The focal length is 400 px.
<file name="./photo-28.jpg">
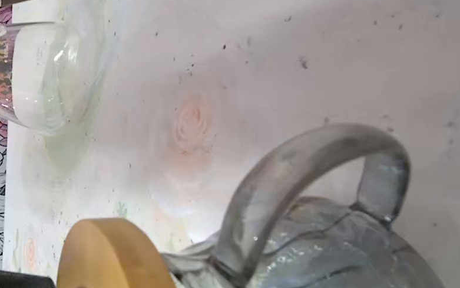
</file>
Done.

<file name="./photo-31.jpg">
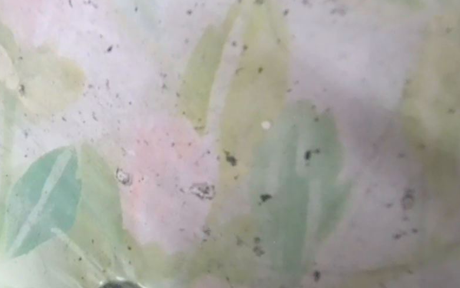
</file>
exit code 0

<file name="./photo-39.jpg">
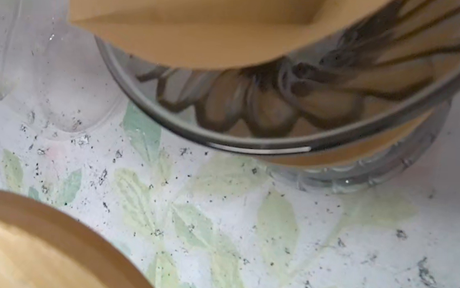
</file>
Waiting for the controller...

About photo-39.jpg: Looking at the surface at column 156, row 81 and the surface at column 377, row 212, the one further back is the surface at column 377, row 212.
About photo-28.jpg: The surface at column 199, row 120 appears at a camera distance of 258 millimeters.
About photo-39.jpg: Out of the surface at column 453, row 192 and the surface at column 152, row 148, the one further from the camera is the surface at column 152, row 148.
